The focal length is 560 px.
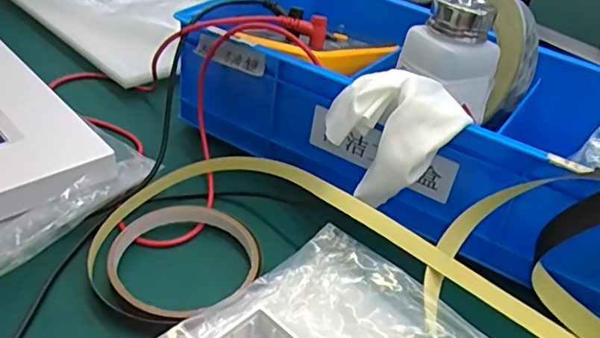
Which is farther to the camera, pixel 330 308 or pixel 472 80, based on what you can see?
pixel 472 80

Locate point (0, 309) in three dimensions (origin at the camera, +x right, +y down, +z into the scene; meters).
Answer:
(-0.152, 0.072, 0.283)

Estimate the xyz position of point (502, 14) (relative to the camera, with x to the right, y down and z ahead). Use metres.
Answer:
(0.145, -0.110, 0.398)

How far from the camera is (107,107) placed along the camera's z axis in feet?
1.576

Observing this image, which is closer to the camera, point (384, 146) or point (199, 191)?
point (384, 146)

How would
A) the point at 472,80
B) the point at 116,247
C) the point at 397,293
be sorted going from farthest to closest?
the point at 472,80 → the point at 116,247 → the point at 397,293

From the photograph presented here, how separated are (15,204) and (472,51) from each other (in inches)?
11.49

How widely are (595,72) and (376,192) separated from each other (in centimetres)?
25.3

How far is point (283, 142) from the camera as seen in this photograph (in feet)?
1.304

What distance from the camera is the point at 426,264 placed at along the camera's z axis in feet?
0.968

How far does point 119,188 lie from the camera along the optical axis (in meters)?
0.347

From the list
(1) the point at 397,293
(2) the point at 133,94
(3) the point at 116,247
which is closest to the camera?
(1) the point at 397,293

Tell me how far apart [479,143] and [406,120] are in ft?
0.148

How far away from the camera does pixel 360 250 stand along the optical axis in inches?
12.28

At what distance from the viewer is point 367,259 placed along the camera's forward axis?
11.97 inches

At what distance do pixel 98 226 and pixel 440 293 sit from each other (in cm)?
20.2

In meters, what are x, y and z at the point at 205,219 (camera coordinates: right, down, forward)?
(-0.060, 0.032, 0.352)

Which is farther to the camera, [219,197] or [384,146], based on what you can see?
[219,197]

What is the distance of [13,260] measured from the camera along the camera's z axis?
0.300 meters

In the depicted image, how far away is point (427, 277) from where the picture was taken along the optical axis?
0.965 ft

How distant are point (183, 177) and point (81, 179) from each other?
0.065 m

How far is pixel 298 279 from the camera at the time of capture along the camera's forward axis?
11.85 inches

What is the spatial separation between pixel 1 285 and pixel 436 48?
28.8cm
